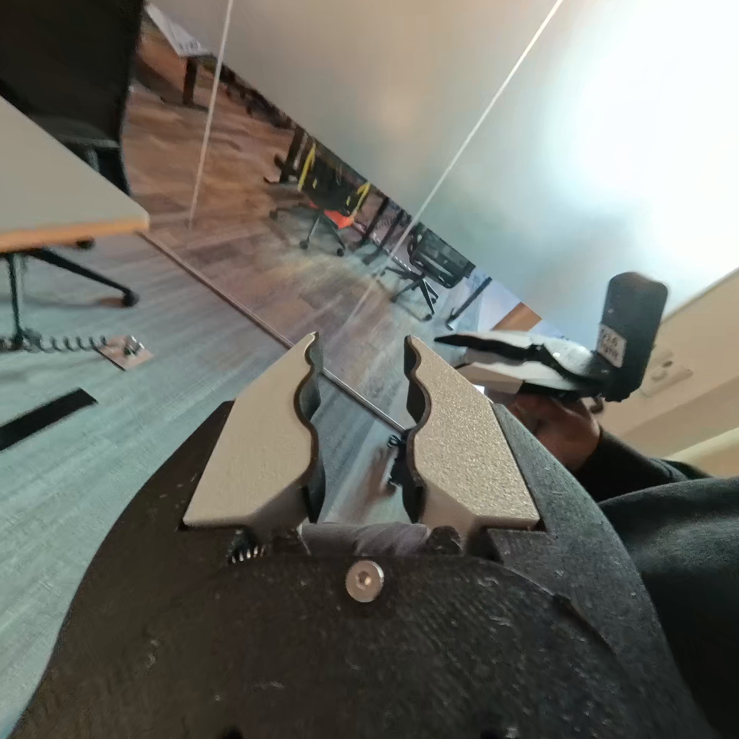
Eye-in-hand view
(1) Please report the distance between the lens and point column 669, row 488. (Unit: centimeters) Round it.
Solution: 27 cm
(2) Depth check: is point column 57, row 340 in front of point column 218, row 106 from the camera's point of view? Answer yes or no.
Solution: yes
(3) Of the two, point column 375, row 412 and point column 176, row 138, which is closest to the camera?
Solution: point column 375, row 412
(4) What's the range from the camera to point column 458, row 511? (Unit: centimeters) Round it.
Solution: 7 cm
(5) distance point column 375, row 412 and point column 458, row 511
(Unit: centimeters) Round it.
Solution: 174 cm
(6) From this vantage point, how far off is point column 105, row 382? (Unit: centimeters) Round it.
Solution: 115 cm
(7) distance point column 105, row 382 and point column 176, row 138
(Unit: centimeters) Round it.
Solution: 257 cm
